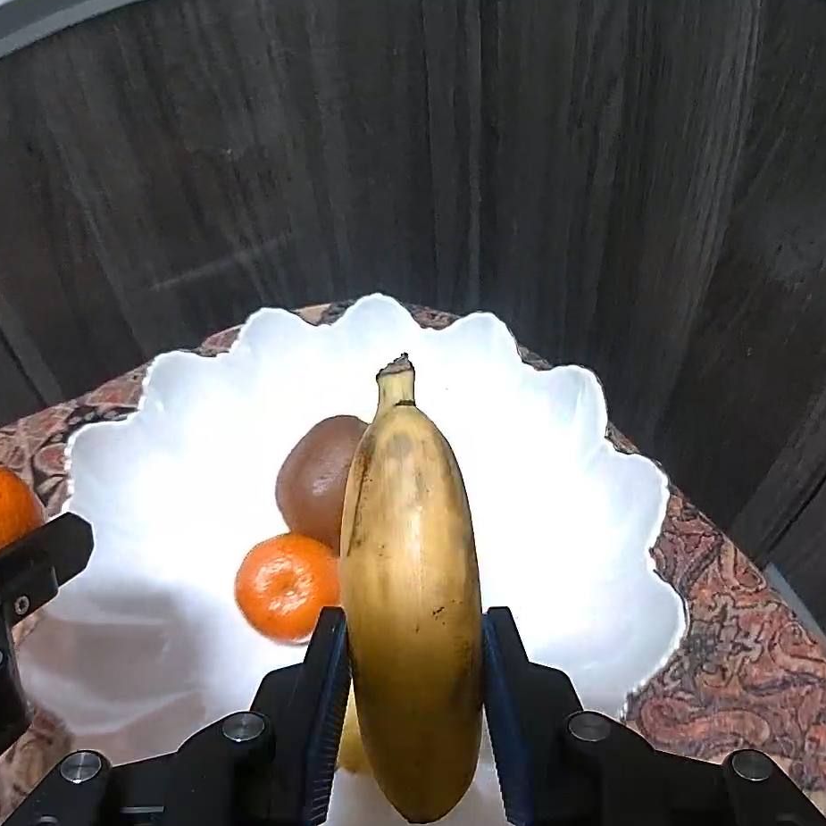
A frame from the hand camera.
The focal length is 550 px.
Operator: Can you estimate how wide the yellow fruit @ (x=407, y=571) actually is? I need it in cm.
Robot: 2.8cm
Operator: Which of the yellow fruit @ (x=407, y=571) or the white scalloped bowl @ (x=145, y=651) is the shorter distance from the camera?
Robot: the yellow fruit
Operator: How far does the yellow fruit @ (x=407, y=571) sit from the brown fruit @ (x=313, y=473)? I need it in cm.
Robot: 14.8cm
